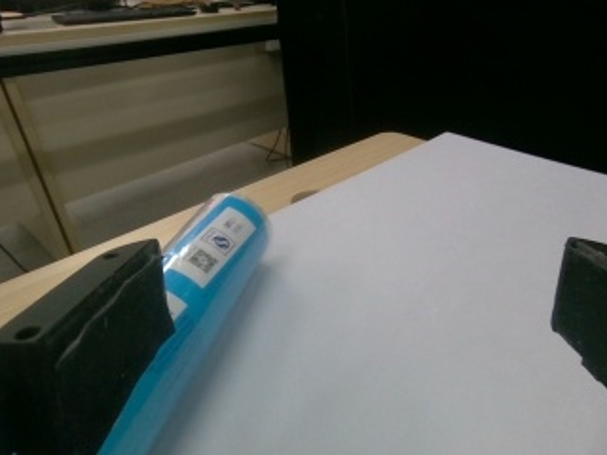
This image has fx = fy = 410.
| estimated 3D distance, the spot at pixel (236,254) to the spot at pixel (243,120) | 1594mm |
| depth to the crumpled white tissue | can't see any crumpled white tissue |
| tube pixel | (211,275) |
